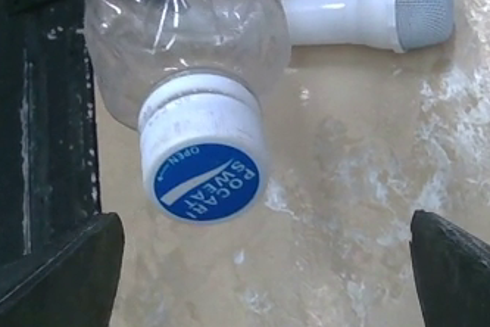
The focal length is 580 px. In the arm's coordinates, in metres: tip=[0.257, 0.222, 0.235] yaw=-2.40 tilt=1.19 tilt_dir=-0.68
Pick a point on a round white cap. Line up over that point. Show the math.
Round white cap: pixel (203, 148)
Going straight down, the gripper lands at: (263, 225)
Offset right in the picture ≈ -0.003 m
Offset up in the picture ≈ 0.012 m
Picture right, in the arm's axes = (cos(yaw), sin(yaw)) = (cos(-2.40), sin(-2.40)) = (-0.737, -0.675)
Picture up, in the arm's axes = (-sin(yaw), cos(yaw)) = (0.675, -0.737)
Move = offset right × picture right + offset up × picture up = -0.003 × (-0.737, -0.675) + 0.012 × (0.675, -0.737) = (0.010, -0.007) m
New position = tip + move = (0.257, 0.222) + (0.010, -0.007) = (0.267, 0.215) m
Distance to move = √(0.010² + (-0.007)²) = 0.012 m
Lined up before the move (within 0.02 m)? 0.012 < 0.02, so yes
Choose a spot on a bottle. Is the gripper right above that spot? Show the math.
Bottle: pixel (184, 15)
Going straight down, the gripper lands at: (263, 225)
Offset right in the picture ≈ -0.015 m
Offset up in the picture ≈ 0.052 m
Picture right, in the arm's axes = (cos(yaw), sin(yaw)) = (cos(-2.40), sin(-2.40)) = (-0.737, -0.675)
Picture up, in the arm's axes = (-sin(yaw), cos(yaw)) = (0.675, -0.737)
Move = offset right × picture right + offset up × picture up = -0.015 × (-0.737, -0.675) + 0.052 × (0.675, -0.737) = (0.046, -0.028) m
New position = tip + move = (0.257, 0.222) + (0.046, -0.028) = (0.303, 0.194) m
Distance to move = √(0.046² + (-0.028)²) = 0.054 m
Lined up (within 0.02 m)? 0.054 ≥ 0.02, so no
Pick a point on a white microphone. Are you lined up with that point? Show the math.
White microphone: pixel (399, 13)
Going straight down, the gripper lands at: (263, 225)
Offset right in the picture ≈ 0.019 m
Offset up in the picture ≈ 0.154 m
Picture right, in the arm's axes = (cos(yaw), sin(yaw)) = (cos(-2.40), sin(-2.40)) = (-0.737, -0.675)
Picture up, in the arm's axes = (-sin(yaw), cos(yaw)) = (0.675, -0.737)
Move = offset right × picture right + offset up × picture up = 0.019 × (-0.737, -0.675) + 0.154 × (0.675, -0.737) = (0.090, -0.126) m
New position = tip + move = (0.257, 0.222) + (0.090, -0.126) = (0.347, 0.096) m
Distance to move = √(0.090² + (-0.126)²) = 0.155 m
Lined up (within 0.02 m)? 0.155 ≥ 0.02, so no
